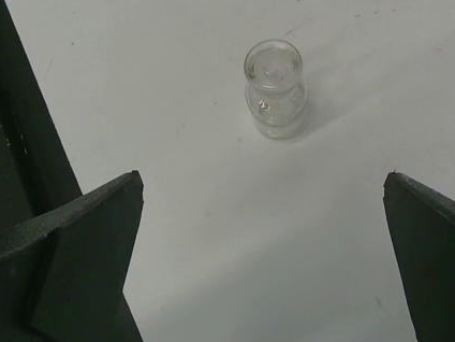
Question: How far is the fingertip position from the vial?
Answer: 5.4 inches.

